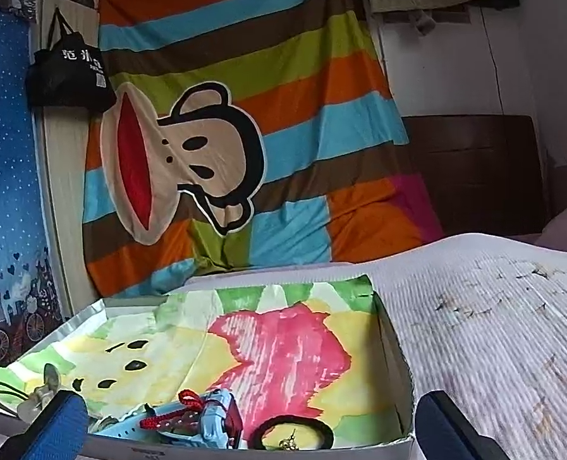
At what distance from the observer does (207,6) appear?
157.0cm

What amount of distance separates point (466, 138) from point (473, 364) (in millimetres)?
1483

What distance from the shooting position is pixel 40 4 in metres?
1.124

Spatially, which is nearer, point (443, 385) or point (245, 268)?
point (443, 385)

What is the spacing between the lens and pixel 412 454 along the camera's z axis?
0.204 metres

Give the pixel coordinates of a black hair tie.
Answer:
(296, 436)

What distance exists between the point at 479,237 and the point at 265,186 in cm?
104.7

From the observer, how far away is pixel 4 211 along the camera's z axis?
0.934 meters

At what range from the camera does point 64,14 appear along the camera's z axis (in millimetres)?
1257

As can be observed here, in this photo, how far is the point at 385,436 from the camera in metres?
0.229

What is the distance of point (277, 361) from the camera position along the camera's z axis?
1.137ft

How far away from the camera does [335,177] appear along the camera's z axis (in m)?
1.425

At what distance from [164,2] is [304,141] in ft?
3.210

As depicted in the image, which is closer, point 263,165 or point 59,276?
point 59,276

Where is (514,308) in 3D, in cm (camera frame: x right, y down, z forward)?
(22.6, 6.8, 32.4)

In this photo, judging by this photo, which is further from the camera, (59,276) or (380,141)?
(380,141)

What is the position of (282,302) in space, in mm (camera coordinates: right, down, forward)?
(-1, 81, 426)

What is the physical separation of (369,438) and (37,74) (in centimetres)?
140.0
